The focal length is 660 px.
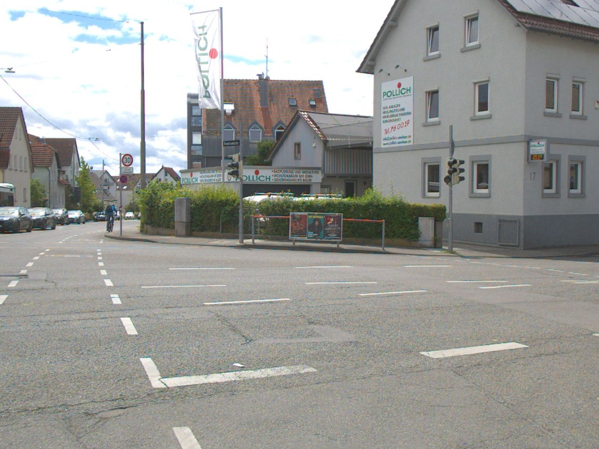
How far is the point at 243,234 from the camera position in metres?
24.6

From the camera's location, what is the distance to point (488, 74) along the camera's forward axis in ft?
88.2

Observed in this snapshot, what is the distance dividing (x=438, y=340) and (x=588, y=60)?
2393 cm

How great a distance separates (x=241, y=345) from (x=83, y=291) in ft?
13.8

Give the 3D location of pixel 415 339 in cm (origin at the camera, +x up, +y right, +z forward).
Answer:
(-130, 137, 790)

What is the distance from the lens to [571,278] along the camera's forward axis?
1508 cm

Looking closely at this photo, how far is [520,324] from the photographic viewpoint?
9.18m

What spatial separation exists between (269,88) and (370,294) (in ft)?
186

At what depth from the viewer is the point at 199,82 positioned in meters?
34.0

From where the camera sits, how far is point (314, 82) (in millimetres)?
67039

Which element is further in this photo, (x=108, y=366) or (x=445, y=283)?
(x=445, y=283)

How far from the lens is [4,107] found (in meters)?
66.3

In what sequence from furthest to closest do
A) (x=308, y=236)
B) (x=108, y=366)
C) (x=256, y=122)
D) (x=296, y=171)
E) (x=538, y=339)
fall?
(x=256, y=122), (x=296, y=171), (x=308, y=236), (x=538, y=339), (x=108, y=366)

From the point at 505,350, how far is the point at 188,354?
358 cm

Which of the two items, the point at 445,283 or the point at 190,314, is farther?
the point at 445,283

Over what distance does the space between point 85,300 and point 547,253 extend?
19.2m

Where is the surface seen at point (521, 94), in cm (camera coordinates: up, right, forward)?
(486, 866, 2614)

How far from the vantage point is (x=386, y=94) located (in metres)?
32.8

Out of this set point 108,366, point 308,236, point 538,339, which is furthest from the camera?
point 308,236

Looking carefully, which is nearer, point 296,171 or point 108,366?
point 108,366

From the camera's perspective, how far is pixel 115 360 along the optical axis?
6154 mm

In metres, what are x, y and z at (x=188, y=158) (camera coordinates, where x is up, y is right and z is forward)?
(6.14, -10.89, 64.52)

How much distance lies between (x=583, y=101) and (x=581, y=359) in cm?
2339
